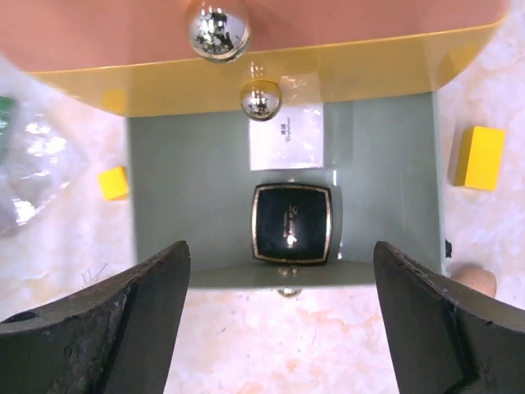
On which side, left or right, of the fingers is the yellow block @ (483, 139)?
right
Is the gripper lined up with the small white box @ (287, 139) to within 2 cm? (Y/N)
N
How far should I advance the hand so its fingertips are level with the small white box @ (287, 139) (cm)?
11.9 cm
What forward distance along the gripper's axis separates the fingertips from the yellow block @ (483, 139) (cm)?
14.1 cm
